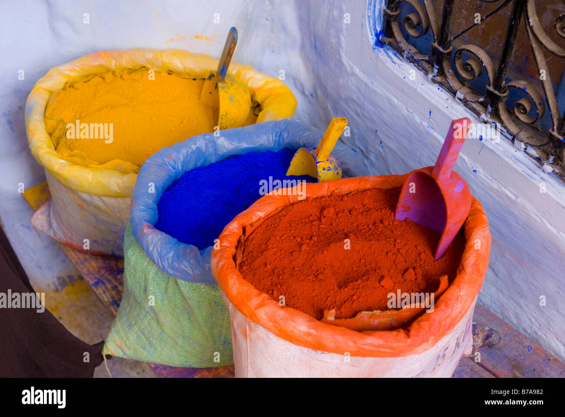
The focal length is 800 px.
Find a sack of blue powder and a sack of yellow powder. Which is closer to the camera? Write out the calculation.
Sack of blue powder: at (188, 236), depth ≈ 119.1 cm
Sack of yellow powder: at (124, 132), depth ≈ 142.5 cm
Compare the depths: 119.1 < 142.5
Closer to the camera: sack of blue powder
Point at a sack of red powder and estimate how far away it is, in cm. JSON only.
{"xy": [338, 345], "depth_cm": 89.7}
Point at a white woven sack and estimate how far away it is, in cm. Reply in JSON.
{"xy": [328, 364], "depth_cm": 93.9}
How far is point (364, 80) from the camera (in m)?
1.39
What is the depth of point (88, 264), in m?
1.48
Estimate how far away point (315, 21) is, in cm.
149.9
